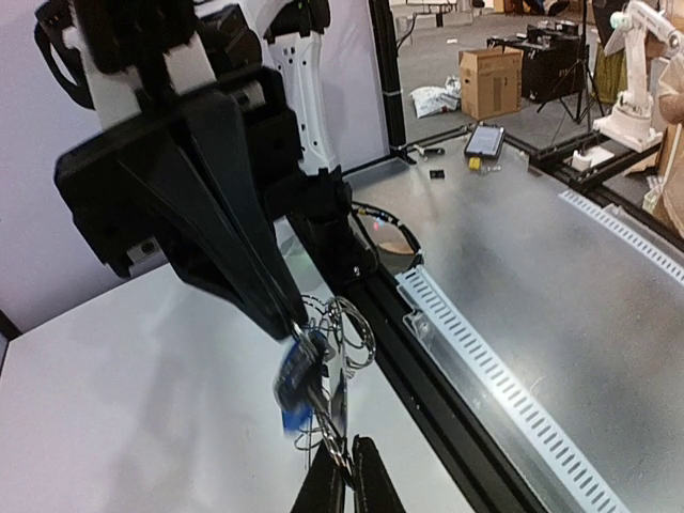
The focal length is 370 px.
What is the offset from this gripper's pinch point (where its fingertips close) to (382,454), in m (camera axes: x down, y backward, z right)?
(0.150, -0.251, 0.045)

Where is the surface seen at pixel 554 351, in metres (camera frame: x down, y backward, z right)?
(0.112, -0.383, 0.265)

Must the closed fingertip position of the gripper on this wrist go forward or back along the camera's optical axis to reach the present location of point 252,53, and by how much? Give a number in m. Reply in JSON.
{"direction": "forward", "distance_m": 0.142}

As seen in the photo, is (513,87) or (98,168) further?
(513,87)

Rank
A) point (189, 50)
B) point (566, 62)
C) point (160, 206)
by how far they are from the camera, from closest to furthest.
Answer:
point (160, 206) → point (189, 50) → point (566, 62)

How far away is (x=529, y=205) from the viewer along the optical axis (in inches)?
23.33

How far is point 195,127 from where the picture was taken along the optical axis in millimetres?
108

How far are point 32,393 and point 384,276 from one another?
0.654 m

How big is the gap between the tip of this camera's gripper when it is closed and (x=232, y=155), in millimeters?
92

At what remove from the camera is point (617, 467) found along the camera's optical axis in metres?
0.259

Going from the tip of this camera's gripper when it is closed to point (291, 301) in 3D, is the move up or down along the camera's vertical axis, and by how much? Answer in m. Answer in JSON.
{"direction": "up", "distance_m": 0.043}

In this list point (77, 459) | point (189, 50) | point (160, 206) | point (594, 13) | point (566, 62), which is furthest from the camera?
point (566, 62)

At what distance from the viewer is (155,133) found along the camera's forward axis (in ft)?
0.348

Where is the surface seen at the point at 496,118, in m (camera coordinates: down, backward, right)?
(-1.199, -2.778, 1.367)

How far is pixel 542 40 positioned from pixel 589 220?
11.271ft

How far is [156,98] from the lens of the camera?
0.121 metres

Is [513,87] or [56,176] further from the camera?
[513,87]

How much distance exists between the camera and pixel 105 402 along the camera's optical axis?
1.452ft

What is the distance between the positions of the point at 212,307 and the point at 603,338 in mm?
565

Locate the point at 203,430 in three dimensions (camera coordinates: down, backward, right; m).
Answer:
(0.209, -0.396, -0.162)

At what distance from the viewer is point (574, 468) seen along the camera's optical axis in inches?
10.87

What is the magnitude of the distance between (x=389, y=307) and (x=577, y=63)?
3633 mm

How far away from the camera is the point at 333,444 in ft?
0.277

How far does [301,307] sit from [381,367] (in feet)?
1.176

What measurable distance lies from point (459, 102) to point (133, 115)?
335.9 cm

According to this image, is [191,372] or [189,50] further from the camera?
[191,372]

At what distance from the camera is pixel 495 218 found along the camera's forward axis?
58.5cm
